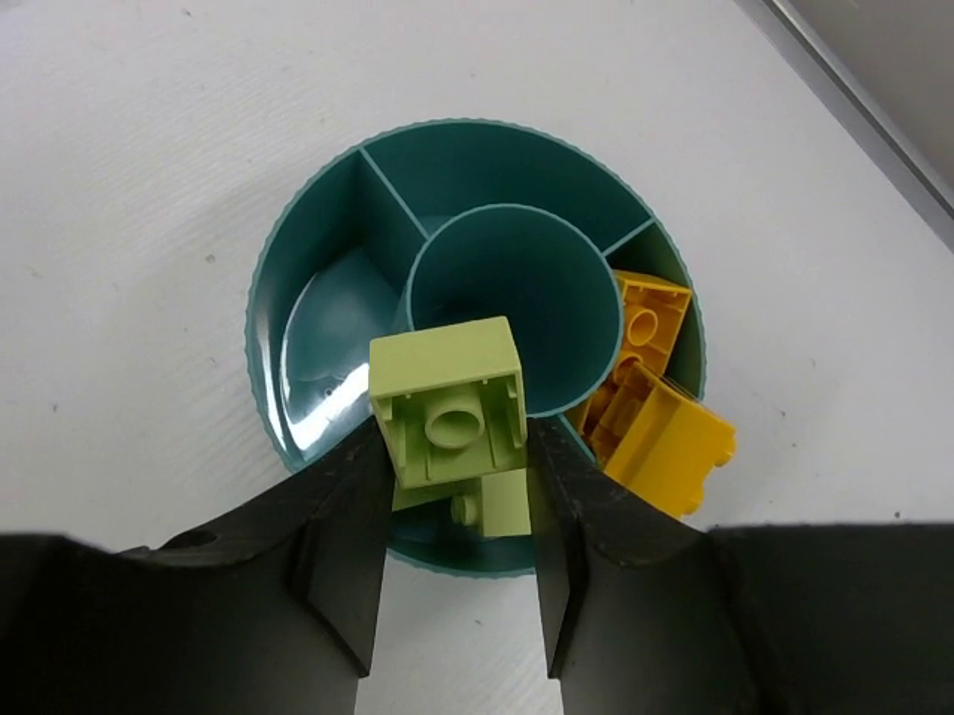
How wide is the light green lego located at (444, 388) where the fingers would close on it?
3.2 cm

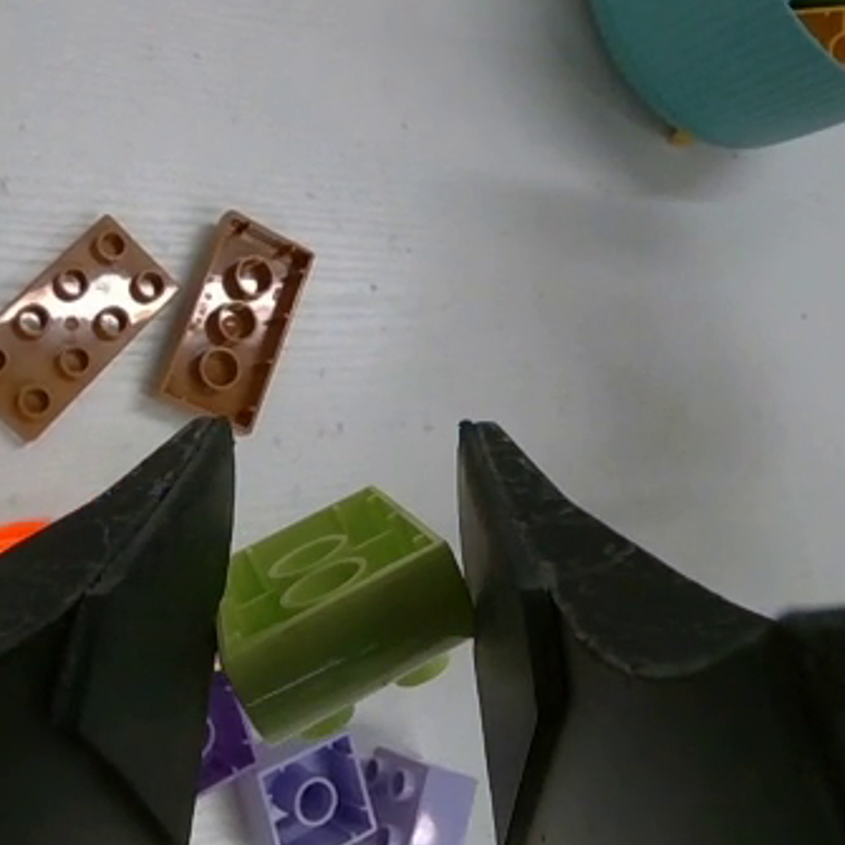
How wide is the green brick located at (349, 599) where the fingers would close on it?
3.3 cm

